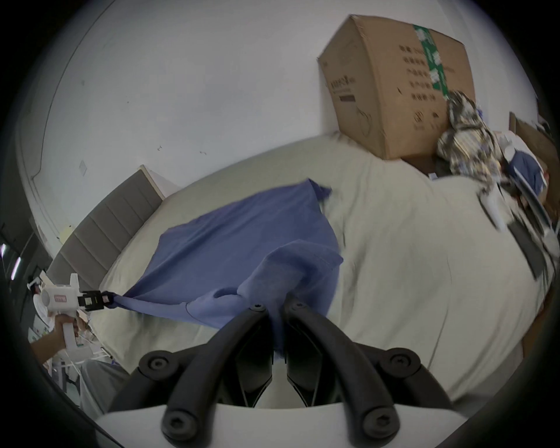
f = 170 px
camera-nearest of the spot at pixel (313,151) and the spot at pixel (214,255)	The spot at pixel (214,255).
depth of the spot at pixel (241,254)	12.6 inches.
shallower of the spot at pixel (367,161) and the spot at pixel (360,139)	The spot at pixel (367,161).
